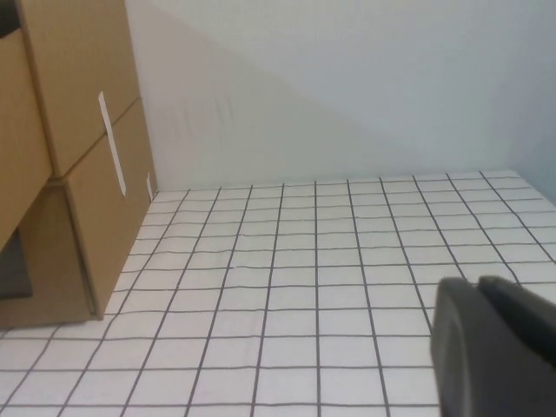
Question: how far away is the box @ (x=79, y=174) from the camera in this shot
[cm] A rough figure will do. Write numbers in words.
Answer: Forty-seven centimetres.

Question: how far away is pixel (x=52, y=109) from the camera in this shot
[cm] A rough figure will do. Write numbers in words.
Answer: Forty-two centimetres.

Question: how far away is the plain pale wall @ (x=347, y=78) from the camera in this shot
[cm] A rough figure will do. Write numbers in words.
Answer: Seventy-two centimetres.

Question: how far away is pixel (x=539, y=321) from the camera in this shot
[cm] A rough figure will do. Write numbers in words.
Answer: Nine centimetres.

